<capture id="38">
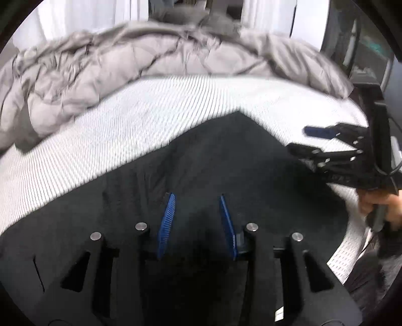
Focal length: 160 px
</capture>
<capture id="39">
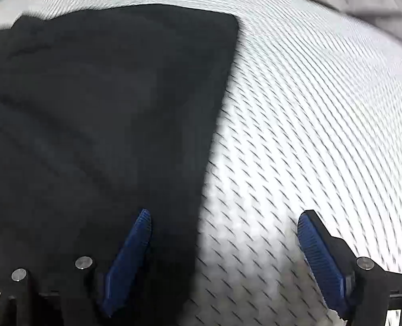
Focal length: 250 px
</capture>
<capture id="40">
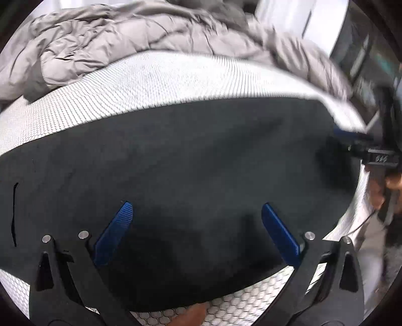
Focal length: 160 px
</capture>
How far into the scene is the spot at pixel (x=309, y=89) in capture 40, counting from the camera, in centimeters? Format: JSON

{"answer_cm": 47.0}

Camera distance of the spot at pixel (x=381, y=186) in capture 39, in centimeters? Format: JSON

{"answer_cm": 14.3}

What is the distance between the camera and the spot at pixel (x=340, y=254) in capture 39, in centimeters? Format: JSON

{"answer_cm": 7.9}

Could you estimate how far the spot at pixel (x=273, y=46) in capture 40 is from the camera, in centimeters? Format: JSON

{"answer_cm": 46.8}

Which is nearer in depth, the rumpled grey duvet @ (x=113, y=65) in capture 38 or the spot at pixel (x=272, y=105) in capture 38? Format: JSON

{"answer": "spot at pixel (x=272, y=105) in capture 38"}

